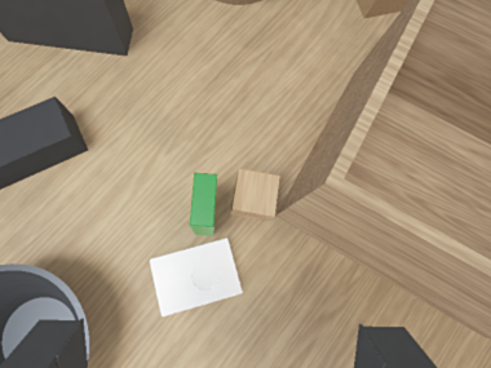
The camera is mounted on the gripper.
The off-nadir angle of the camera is 14°.
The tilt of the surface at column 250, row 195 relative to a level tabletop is 0°.
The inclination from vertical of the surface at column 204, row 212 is 90°.
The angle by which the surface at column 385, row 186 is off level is 0°.
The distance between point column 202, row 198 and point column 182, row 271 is 3 in.
